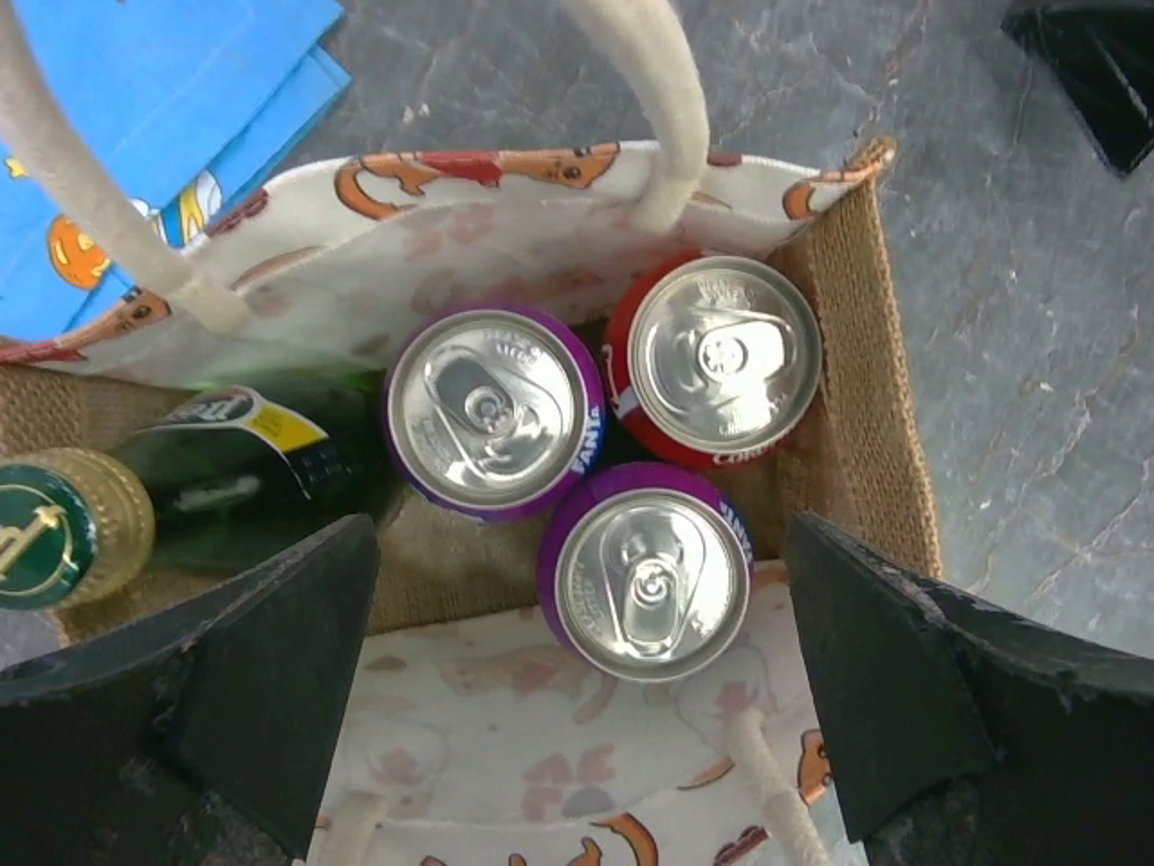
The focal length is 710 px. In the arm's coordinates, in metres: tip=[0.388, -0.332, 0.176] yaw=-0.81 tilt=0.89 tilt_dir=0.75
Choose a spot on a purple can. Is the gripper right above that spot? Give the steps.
Purple can: pixel (494, 397)
Going straight down, the gripper lands at: (575, 501)
Error right in the picture: about -0.023 m
Error up in the picture: about 0.028 m
Picture right, in the arm's axes = (cos(yaw), sin(yaw)) = (cos(-0.81), sin(-0.81)) = (0.689, -0.724)
Picture up, in the arm's axes = (-sin(yaw), cos(yaw)) = (0.724, 0.689)
Move = error right * picture right + error up * picture up = -0.023 * (0.689, -0.724) + 0.028 * (0.724, 0.689) = (0.004, 0.036) m
Goal = tip + move = (0.388, -0.332) + (0.004, 0.036) = (0.392, -0.296) m
Distance to move = sqrt(0.004^2 + 0.036^2) = 0.036 m
Lined up (within 0.02 m)? 0.036 >= 0.02, so no
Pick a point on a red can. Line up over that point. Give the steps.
Red can: pixel (711, 350)
Going straight down, the gripper lands at: (575, 501)
Error right in the picture: about 0.036 m
Error up in the picture: about 0.041 m
Picture right, in the arm's axes = (cos(yaw), sin(yaw)) = (cos(-0.81), sin(-0.81)) = (0.689, -0.724)
Picture up, in the arm's axes = (-sin(yaw), cos(yaw)) = (0.724, 0.689)
Move = error right * picture right + error up * picture up = 0.036 * (0.689, -0.724) + 0.041 * (0.724, 0.689) = (0.054, 0.002) m
Goal = tip + move = (0.388, -0.332) + (0.054, 0.002) = (0.442, -0.330) m
Distance to move = sqrt(0.054^2 + 0.002^2) = 0.054 m
Lined up to begin with (within 0.02 m)? 0.054 >= 0.02, so no
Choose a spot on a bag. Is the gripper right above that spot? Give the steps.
Bag: pixel (491, 749)
Going straight down, the gripper lands at: (575, 501)
Error right in the picture: about -0.028 m
Error up in the picture: about -0.083 m
Picture right, in the arm's axes = (cos(yaw), sin(yaw)) = (cos(-0.81), sin(-0.81)) = (0.689, -0.724)
Picture up, in the arm's axes = (-sin(yaw), cos(yaw)) = (0.724, 0.689)
Move = error right * picture right + error up * picture up = -0.028 * (0.689, -0.724) + (-0.083) * (0.724, 0.689) = (-0.079, -0.037) m
Goal = tip + move = (0.388, -0.332) + (-0.079, -0.037) = (0.309, -0.369) m
Distance to move = sqrt((-0.079)^2 + (-0.037)^2) = 0.087 m
Lined up (within 0.02 m)? 0.087 >= 0.02, so no
